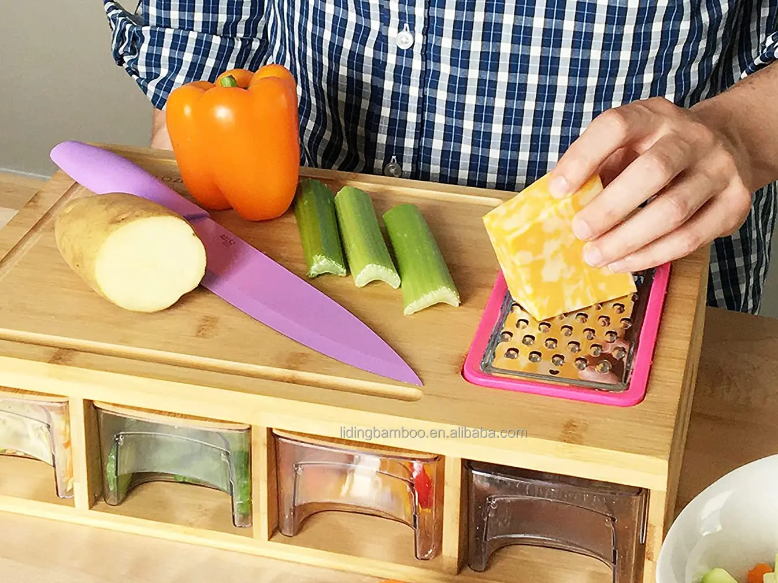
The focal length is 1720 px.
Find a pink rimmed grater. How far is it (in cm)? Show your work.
Location: (570, 346)
Edges: (465, 361), (657, 334)
Apparent size = √((657 - 465)² + (361 - 334)²) = 194 px
Actual size ≈ 11.0 cm
Depth = focal length · actual size / apparent size = 1720 · 11.0 / 194 = 97.5 cm
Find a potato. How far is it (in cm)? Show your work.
Location: (131, 249)
Edges: (58, 218), (200, 281)
Apparent size = √((200 - 58)² + (281 - 218)²) = 155 px
Actual size ≈ 8.9 cm
Depth = focal length · actual size / apparent size = 1720 · 8.9 / 155 = 98.8 cm
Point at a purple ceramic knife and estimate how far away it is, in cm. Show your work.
Location: (244, 268)
Edges: (64, 141), (421, 383)
Apparent size = √((421 - 64)² + (383 - 141)²) = 431 px
Actual size ≈ 25.4 cm
Depth = focal length · actual size / apparent size = 1720 · 25.4 / 431 = 101.4 cm
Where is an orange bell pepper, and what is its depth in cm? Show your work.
Location: (239, 141)
Edges: (225, 74), (256, 219)
Apparent size = √((256 - 225)² + (219 - 74)²) = 148 px
Actual size ≈ 9.4 cm
Depth = focal length · actual size / apparent size = 1720 · 9.4 / 148 = 109.2 cm
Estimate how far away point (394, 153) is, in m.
1.256
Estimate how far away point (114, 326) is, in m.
0.993
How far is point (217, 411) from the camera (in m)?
0.947
